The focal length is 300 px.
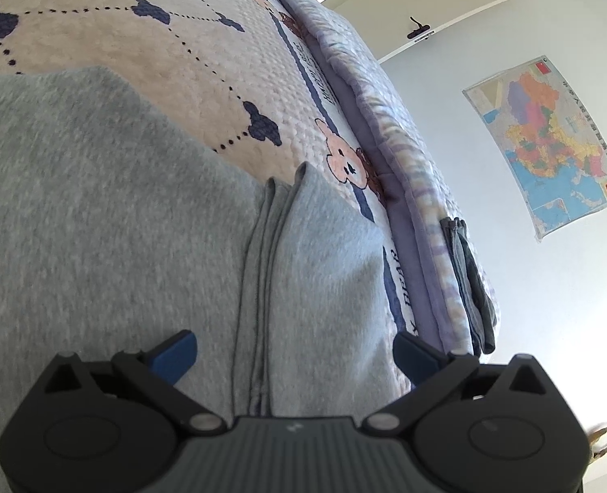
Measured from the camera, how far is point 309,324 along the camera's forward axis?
0.210 m

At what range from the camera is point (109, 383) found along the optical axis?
73 millimetres

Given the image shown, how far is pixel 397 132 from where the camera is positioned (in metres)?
0.530

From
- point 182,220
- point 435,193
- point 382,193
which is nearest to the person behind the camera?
point 182,220

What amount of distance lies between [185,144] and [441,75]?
206.1cm

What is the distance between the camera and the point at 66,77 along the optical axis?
110mm

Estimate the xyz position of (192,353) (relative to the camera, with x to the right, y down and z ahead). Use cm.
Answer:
(-4.9, 4.7, 12.2)

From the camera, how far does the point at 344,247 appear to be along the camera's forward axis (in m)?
0.246

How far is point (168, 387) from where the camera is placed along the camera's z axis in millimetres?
68

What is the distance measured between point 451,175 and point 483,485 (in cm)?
185.9

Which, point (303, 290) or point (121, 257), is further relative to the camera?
point (303, 290)

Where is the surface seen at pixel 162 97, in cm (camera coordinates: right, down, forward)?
(-11.4, -12.4, 20.8)

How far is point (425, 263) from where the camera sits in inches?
17.23

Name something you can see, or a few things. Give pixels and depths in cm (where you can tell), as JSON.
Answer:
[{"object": "garment", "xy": [265, 268], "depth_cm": 20.6}, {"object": "colourful map", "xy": [549, 138]}, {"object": "purple blanket", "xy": [399, 146], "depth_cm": 50.8}]

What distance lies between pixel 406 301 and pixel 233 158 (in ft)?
1.061

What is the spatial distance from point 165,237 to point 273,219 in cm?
7.8

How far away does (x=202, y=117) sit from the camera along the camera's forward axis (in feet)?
0.793

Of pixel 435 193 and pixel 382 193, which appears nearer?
pixel 435 193
